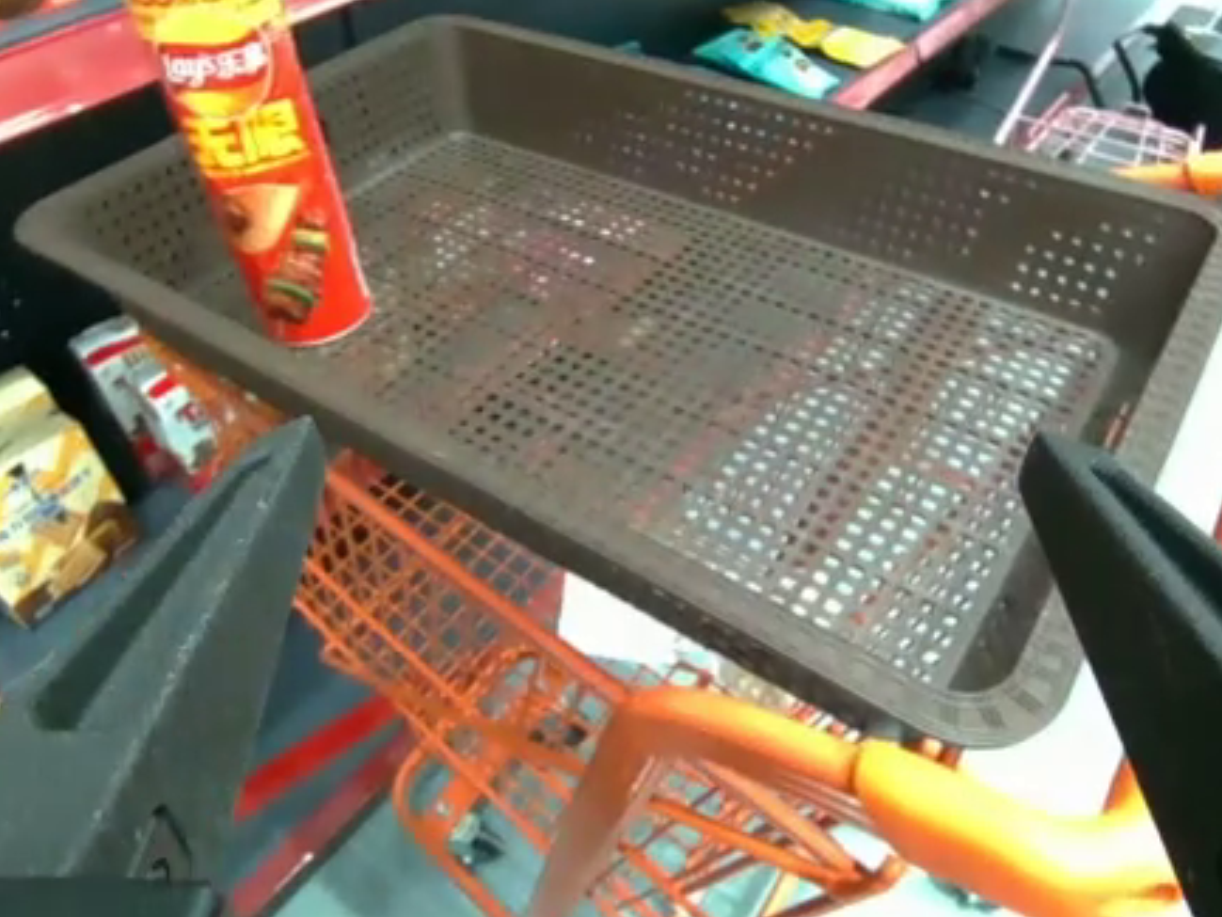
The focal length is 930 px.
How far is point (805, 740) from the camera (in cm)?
26.4
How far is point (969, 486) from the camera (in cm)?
43.5
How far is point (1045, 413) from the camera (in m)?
0.462
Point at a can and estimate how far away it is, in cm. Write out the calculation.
Position in the image: (252, 159)
Edges: (199, 168), (317, 121)
Size in pixels = sqrt((317 - 199)^2 + (168 - 121)^2) = 127 px
Actual size ≈ 6.0 cm
Distance = focal length * actual size / size in pixels = 930 * 6.0 / 127 = 43.9 cm
